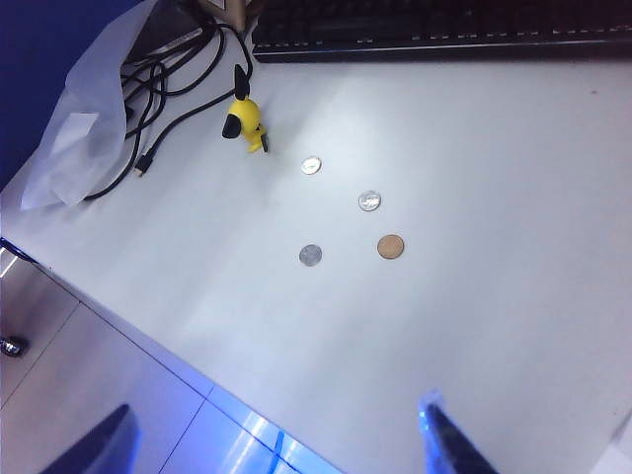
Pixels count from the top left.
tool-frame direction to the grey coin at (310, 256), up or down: down
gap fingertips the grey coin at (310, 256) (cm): 26.5
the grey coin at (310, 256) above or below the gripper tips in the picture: above
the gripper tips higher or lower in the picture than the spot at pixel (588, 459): higher
